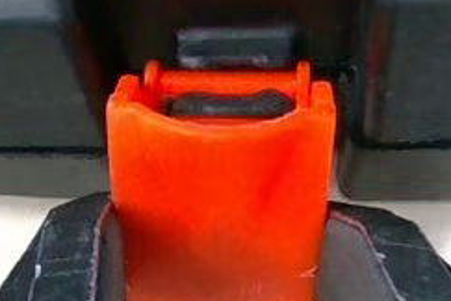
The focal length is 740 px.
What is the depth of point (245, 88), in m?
0.099
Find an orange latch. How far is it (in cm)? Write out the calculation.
Pixel: (219, 153)
Edges: (113, 193), (328, 196)
Apparent size = √((328 - 113)² + (196 - 193)²) = 215 px
Physical size ≈ 2.9 cm
Depth = focal length · physical size / apparent size = 740 · 2.9 / 215 = 10.0 cm
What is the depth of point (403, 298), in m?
0.075
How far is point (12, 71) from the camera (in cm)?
9.6
